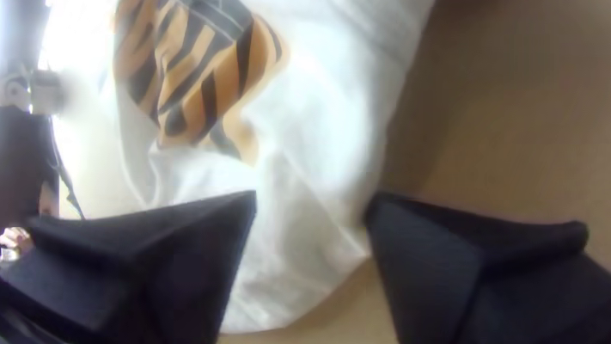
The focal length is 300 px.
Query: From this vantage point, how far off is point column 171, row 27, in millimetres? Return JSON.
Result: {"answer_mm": 187}
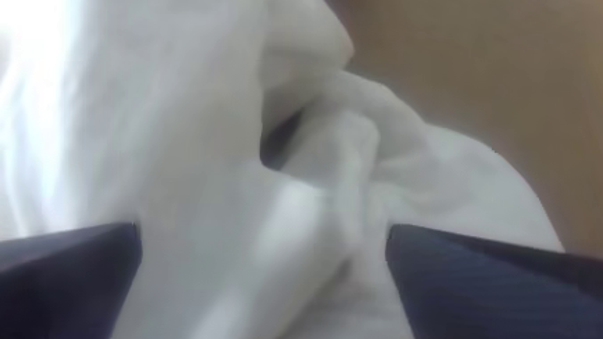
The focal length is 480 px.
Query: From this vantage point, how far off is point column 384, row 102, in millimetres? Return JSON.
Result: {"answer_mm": 190}
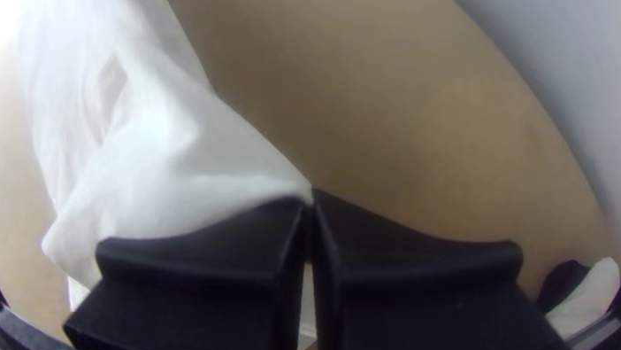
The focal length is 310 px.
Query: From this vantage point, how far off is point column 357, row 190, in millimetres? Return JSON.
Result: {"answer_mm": 229}
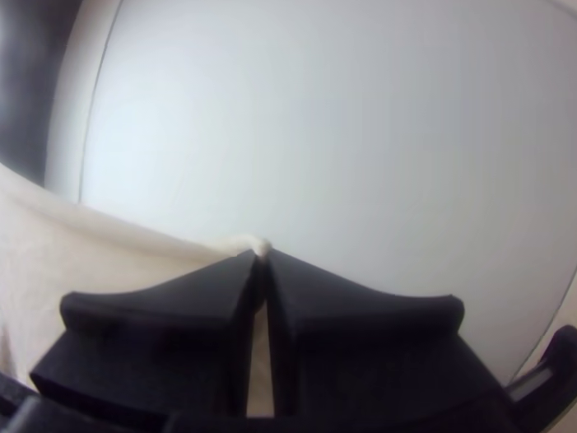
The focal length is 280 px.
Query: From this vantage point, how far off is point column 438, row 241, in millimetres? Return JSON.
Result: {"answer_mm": 588}
